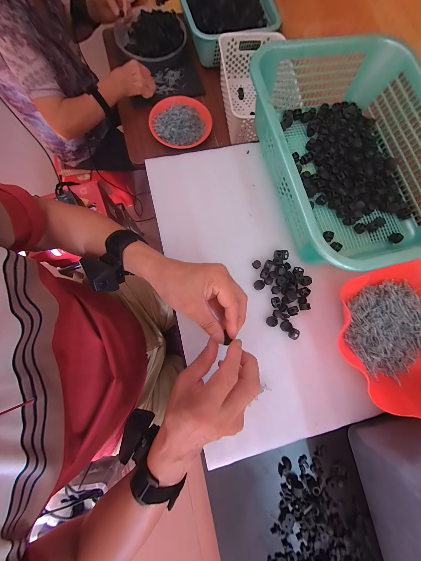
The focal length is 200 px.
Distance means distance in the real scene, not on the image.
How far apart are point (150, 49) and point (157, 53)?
0.02 meters

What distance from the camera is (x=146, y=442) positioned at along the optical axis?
259mm

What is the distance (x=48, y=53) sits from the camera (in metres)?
0.52

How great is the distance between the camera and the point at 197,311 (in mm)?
233

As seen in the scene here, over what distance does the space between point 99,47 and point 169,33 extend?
0.32 meters

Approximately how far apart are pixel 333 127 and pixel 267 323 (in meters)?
0.41

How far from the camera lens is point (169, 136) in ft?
2.00

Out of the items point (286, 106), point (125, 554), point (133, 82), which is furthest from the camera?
point (133, 82)

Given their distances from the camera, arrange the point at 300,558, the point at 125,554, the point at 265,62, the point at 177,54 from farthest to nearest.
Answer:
the point at 177,54 > the point at 265,62 > the point at 300,558 > the point at 125,554

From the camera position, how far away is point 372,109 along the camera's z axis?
1.305ft

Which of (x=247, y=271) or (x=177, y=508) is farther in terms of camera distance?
(x=177, y=508)

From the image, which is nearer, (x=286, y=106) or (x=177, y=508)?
(x=286, y=106)

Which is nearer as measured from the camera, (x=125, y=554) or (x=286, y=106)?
(x=125, y=554)

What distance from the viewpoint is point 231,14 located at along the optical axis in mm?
701

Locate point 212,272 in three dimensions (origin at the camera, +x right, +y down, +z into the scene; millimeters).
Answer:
(2, -9, 227)

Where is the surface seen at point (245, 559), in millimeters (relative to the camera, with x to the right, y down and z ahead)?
(48, 383, 272)

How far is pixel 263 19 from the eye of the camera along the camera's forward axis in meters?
0.70

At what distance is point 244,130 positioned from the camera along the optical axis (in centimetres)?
59.3

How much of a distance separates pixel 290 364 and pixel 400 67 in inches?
21.54

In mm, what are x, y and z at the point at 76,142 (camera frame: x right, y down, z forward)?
(-497, -510, 731)

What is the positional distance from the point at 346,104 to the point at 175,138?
451 millimetres

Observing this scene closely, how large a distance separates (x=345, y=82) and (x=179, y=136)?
1.416 ft

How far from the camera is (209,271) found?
0.23 metres
